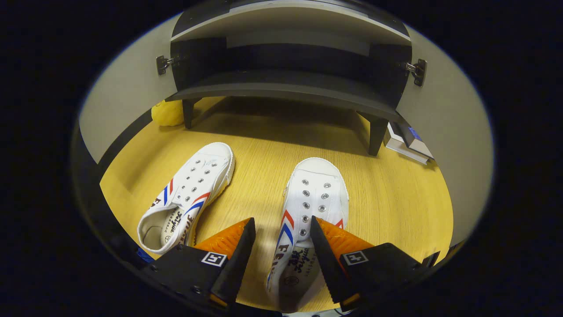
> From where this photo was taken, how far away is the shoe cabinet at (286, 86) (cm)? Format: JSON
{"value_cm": 19.4}
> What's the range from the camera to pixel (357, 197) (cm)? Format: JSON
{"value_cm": 19.9}
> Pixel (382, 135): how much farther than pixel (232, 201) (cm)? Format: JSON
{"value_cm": 3.8}
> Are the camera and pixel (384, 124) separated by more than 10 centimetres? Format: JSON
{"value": true}
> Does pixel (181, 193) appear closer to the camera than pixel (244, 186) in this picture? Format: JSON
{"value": true}
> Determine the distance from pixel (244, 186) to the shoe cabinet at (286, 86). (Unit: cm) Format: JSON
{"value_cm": 19.1}
